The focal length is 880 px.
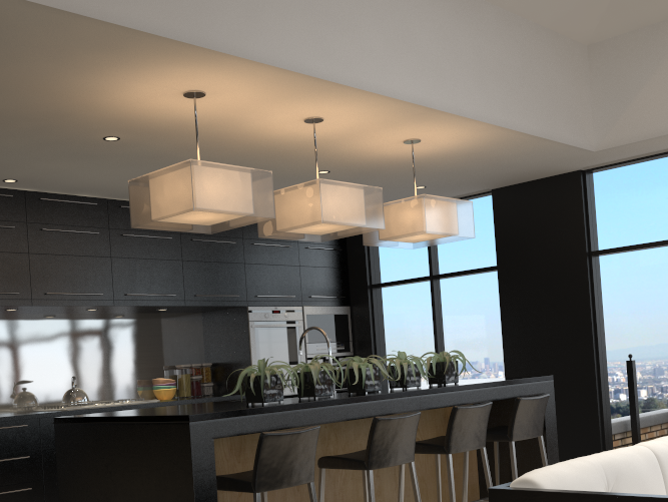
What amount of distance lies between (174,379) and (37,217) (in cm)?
224

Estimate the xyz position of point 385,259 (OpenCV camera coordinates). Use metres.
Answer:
(0.52, 0.09, 9.12)

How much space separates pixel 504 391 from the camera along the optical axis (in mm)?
5591

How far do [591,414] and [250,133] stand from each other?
3781 millimetres

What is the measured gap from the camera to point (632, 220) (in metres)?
7.32

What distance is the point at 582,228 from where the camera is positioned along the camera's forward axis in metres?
7.51

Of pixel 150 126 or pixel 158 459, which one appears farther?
pixel 150 126

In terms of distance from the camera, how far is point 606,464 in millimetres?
3482

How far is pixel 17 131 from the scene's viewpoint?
5.29 meters

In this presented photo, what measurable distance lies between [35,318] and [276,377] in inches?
144

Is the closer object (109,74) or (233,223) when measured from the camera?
(109,74)

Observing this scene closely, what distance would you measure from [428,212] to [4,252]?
3172mm

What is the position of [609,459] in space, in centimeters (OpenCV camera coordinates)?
(112, 84, 352)

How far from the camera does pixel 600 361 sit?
7.38 metres

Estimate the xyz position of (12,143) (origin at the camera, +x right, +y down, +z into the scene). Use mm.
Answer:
(-1976, -652, 5536)

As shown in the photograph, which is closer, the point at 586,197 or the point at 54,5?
the point at 54,5

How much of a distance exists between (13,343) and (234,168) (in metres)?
3.59

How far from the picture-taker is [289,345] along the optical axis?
28.1ft

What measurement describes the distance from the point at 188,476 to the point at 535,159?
14.1ft

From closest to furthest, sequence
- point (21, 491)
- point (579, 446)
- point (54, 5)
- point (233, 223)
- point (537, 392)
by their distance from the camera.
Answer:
point (54, 5) → point (233, 223) → point (537, 392) → point (21, 491) → point (579, 446)

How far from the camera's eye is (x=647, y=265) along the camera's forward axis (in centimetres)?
720

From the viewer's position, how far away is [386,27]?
17.1ft

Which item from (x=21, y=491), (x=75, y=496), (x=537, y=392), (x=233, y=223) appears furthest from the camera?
(x=21, y=491)
